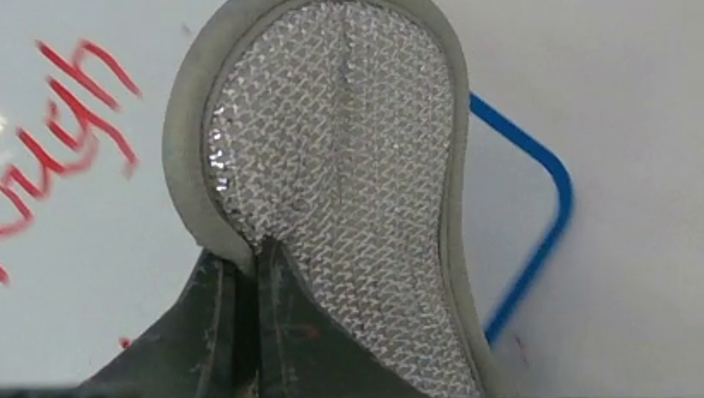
From the camera, how far is point [148, 278]?
(A) 52 cm
(B) 26 cm
(B) 26 cm
the depth at point [246, 98]?
(A) 30 cm
(B) 14 cm
(B) 14 cm
Farther one, point [193, 364] or point [493, 110]?
(A) point [493, 110]
(B) point [193, 364]
(A) point [493, 110]
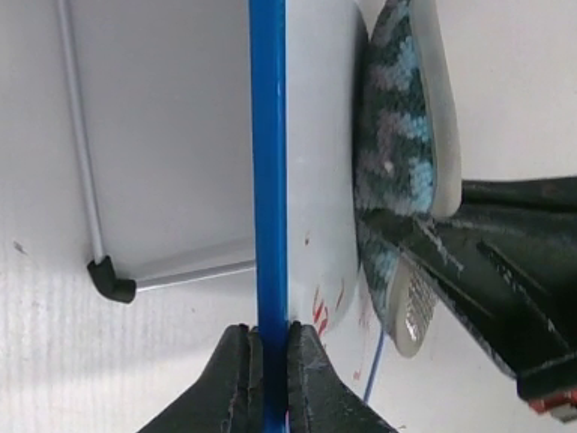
From the camera, how far is point [129, 59]?
(A) 18 cm
(B) 27 cm
(B) 27 cm
the depth at point [108, 196]?
(A) 28 cm
(B) 99 cm
(C) 53 cm
(A) 28 cm
Farther one, point [123, 322] or point [422, 184]?
(A) point [422, 184]
(B) point [123, 322]
(B) point [123, 322]
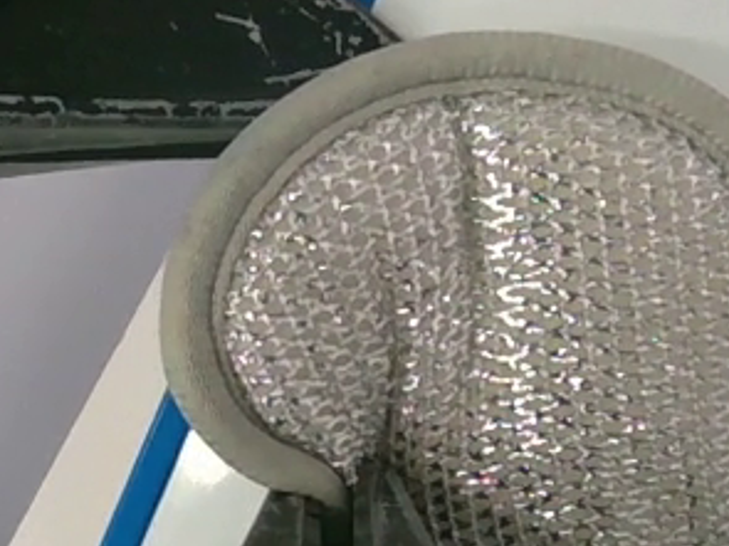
From the camera, how far is point [678, 8]?
(A) 17 cm
(B) 29 cm
(A) 17 cm
the depth at point [132, 250]?
(A) 105 cm
(B) 53 cm
(B) 53 cm
Farther one, point [82, 312] or point [656, 245]?
(A) point [82, 312]
(B) point [656, 245]
(A) point [82, 312]
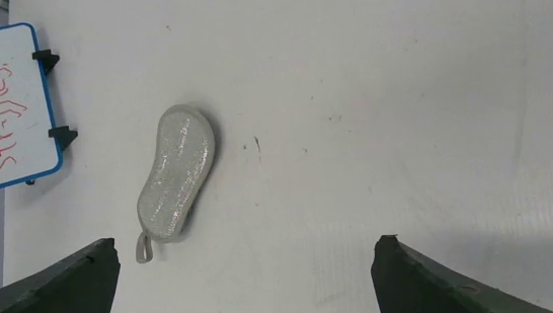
From the camera, how far is point [207, 80]?
(A) 7 cm
(B) 49 cm
(C) 26 cm
(D) 14 cm
(B) 49 cm
the depth at point [230, 48]?
(A) 31 cm
(B) 72 cm
(C) 47 cm
(C) 47 cm
Farther one, point [291, 267] or point [531, 185]?
(A) point [531, 185]
(B) point [291, 267]
(B) point [291, 267]
